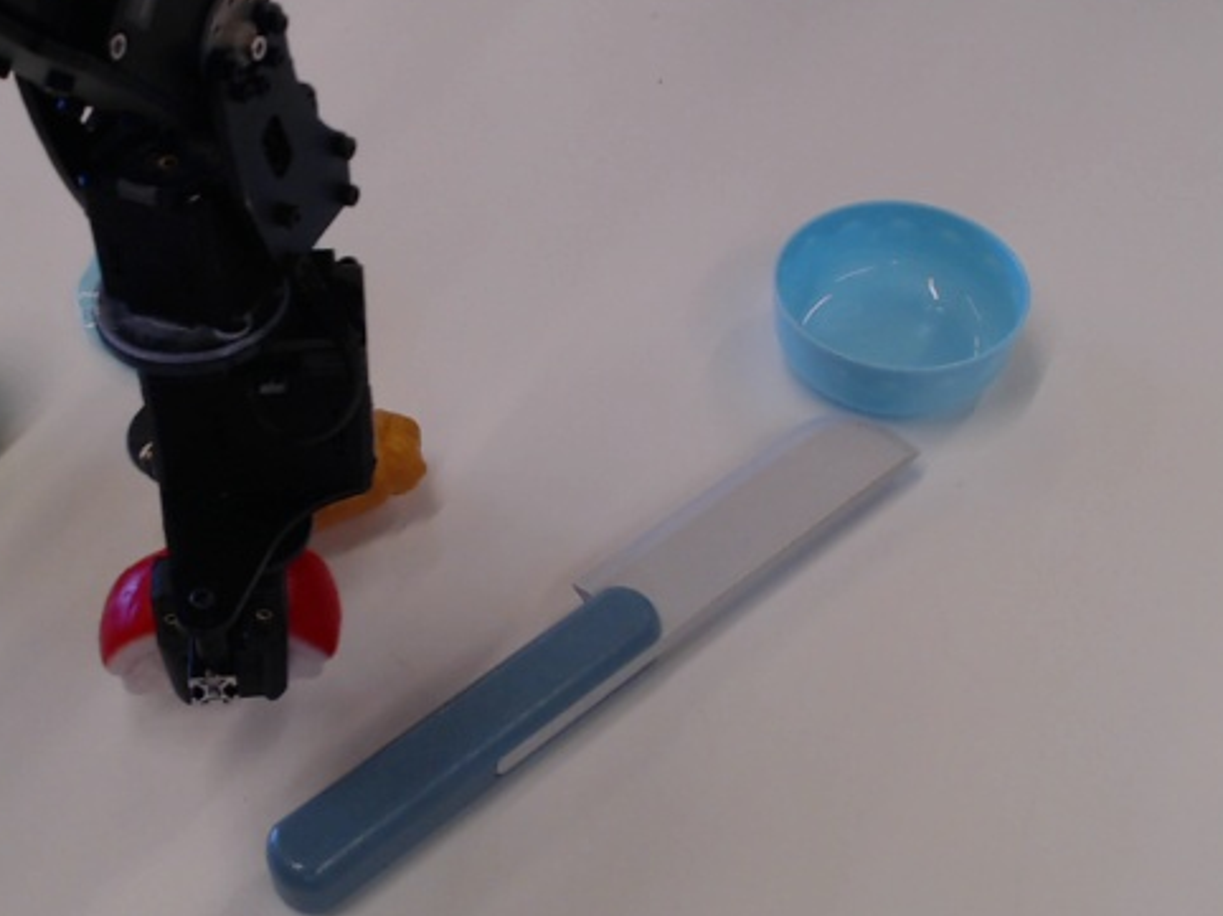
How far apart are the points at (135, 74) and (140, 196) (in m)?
0.046
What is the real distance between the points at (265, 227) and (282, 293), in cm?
2.8
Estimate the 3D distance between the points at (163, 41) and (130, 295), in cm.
7.3
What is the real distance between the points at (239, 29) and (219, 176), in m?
0.035
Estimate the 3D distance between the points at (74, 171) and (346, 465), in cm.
8.4
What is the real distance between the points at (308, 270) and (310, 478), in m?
0.046
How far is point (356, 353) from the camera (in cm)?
31.2
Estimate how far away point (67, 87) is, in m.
0.250
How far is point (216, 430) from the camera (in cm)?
32.5
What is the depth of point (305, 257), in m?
0.311
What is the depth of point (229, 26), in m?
0.261
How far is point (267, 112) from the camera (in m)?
0.277
